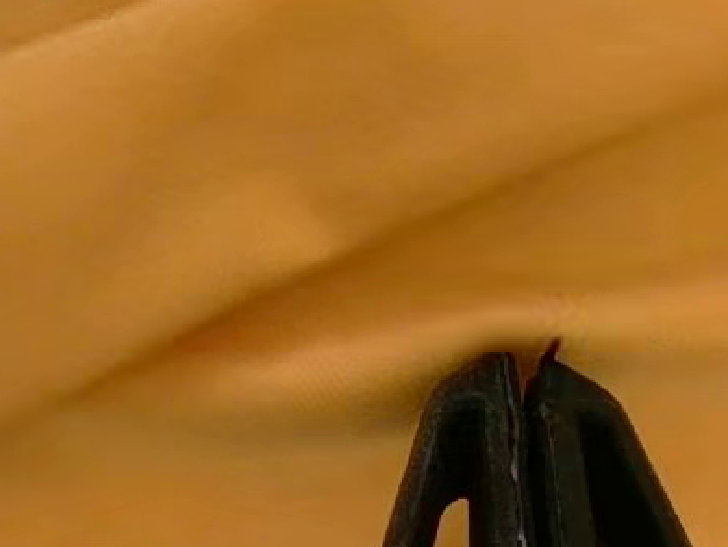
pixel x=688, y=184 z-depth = 13.9 centimetres
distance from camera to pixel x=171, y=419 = 13.5 centimetres
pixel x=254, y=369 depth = 13.4 centimetres
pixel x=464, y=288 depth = 13.6 centimetres
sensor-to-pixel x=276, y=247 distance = 12.6 centimetres
